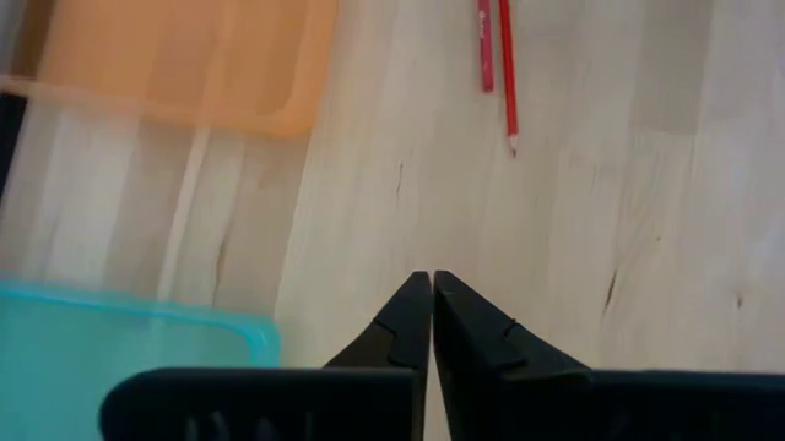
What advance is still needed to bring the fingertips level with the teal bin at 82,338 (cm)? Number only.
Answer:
15.9
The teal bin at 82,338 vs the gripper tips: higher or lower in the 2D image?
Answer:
lower
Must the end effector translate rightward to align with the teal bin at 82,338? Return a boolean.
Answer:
false
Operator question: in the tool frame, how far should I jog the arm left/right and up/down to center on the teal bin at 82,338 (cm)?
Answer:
left by 25.4, down by 13.2
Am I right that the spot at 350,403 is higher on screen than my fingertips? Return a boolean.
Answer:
false
